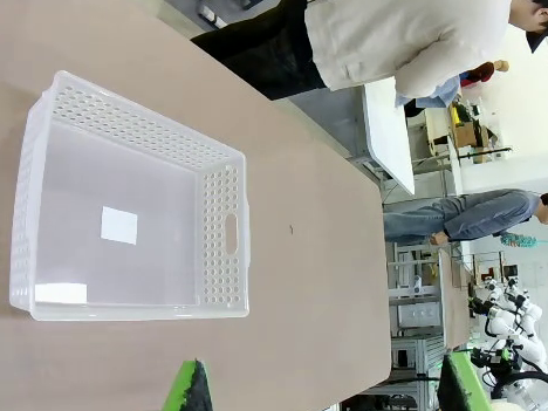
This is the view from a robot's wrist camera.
Please compute the straight-line distance between the spot at (348, 201) and the small square white sticker near (118, 224). Give it in mm. 672
Length of the straight line joining the spot at (445, 156) and the spot at (39, 102)? Give it in mm. 4495
Quick one: depth of the spot at (488, 146)? Give it in mm. 4133
Guess how far the small square white sticker near (118, 224) is from the lens. Give it in mm. 457
